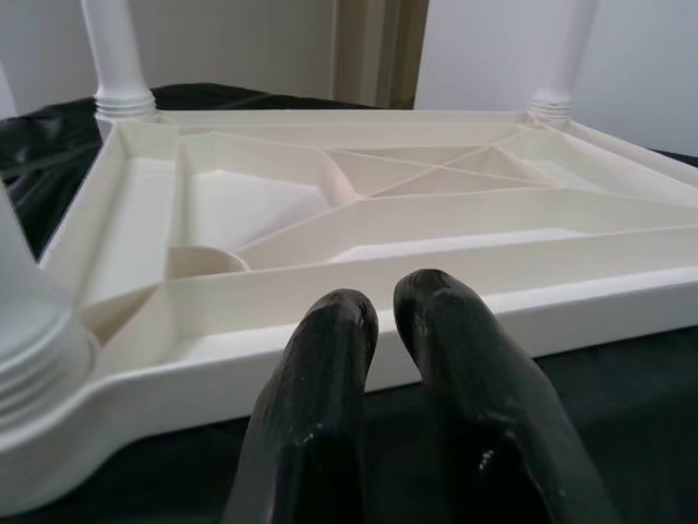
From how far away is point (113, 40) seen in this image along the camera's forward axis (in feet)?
1.074

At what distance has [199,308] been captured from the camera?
15.6 cm

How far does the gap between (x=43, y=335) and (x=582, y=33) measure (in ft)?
1.768

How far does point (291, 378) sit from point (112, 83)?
0.343m

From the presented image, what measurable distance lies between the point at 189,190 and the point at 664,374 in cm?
27.4

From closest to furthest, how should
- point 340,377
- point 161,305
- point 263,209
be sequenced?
point 340,377
point 161,305
point 263,209

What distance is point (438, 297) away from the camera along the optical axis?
0.081m

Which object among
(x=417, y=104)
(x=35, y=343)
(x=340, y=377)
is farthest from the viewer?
(x=417, y=104)

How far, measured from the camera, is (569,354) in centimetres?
19.3

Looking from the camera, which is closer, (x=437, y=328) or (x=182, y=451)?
(x=437, y=328)

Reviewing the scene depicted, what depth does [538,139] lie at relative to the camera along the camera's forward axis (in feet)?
1.369

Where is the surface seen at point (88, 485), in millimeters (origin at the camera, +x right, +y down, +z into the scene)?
(-71, 63, 120)

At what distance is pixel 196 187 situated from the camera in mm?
290

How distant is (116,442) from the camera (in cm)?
12.7

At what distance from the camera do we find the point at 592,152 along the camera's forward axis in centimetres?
36.2

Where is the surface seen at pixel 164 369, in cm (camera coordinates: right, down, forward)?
(-5.1, 3.1, 12.1)

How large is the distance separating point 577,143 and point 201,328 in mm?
354

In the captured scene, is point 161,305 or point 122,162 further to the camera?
point 122,162

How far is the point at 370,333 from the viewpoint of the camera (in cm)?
8.8

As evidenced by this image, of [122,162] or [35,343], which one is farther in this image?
[122,162]

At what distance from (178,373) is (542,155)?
0.391m

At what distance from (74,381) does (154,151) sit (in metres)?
0.236

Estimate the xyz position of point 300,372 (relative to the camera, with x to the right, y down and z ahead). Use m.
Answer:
(-0.007, 0.017, 0.066)
